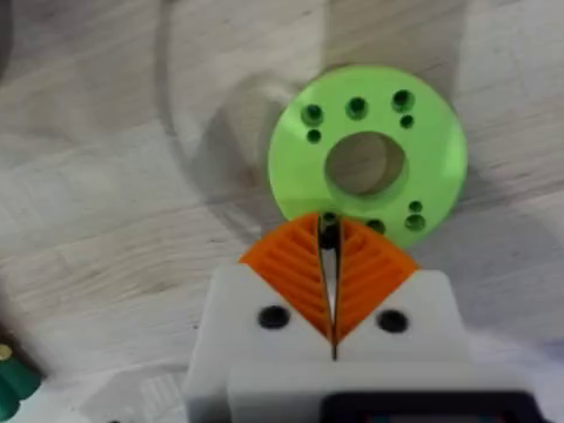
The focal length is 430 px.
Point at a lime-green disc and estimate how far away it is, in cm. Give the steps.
Location: (366, 99)
Endpoints: (275, 127), (464, 174)
Span in the image = √((464 − 275)² + (174 − 127)²) = 195 px
Actual span ≈ 8.7 cm
Depth = focal length × actual span ÷ span in the image = 430 × 8.7 ÷ 195 = 19.2 cm
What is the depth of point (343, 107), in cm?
18.3
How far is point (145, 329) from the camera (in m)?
0.263
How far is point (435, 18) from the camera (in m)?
0.186
